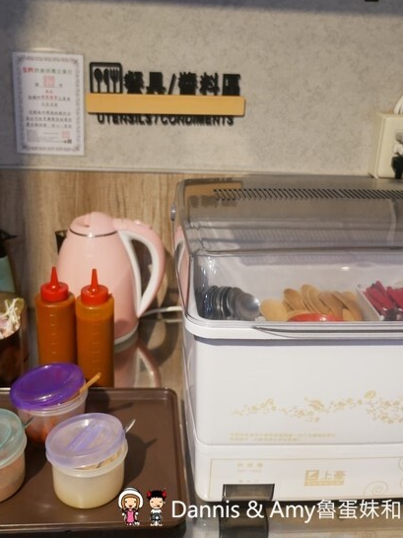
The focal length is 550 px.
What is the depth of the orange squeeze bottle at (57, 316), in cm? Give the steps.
Opposite edges: (53, 267), (56, 363)
True size ≈ 16.5 cm
Size in the image = sqrt((56 - 53)^2 + (363 - 267)^2) = 96 px
Distance = focal length * true size / size in the image = 550 * 16.5 / 96 = 94.5 cm
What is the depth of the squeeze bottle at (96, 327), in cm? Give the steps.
Opposite edges: (94, 269), (94, 384)
True size ≈ 19.8 cm
Size in the image = 384 - 269 = 115 px
Distance = focal length * true size / size in the image = 550 * 19.8 / 115 = 94.7 cm
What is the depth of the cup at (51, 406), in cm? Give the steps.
Opposite edges: (14, 411), (84, 377)
True size ≈ 12.1 cm
Size in the image = sqrt((84 - 14)^2 + (411 - 377)^2) = 78 px
Distance = focal length * true size / size in the image = 550 * 12.1 / 78 = 85.3 cm
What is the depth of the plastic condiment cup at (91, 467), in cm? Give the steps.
Opposite edges: (86, 413), (86, 509)
True size ≈ 13.0 cm
Size in the image = 509 - 413 = 96 px
Distance = focal length * true size / size in the image = 550 * 13.0 / 96 = 74.5 cm
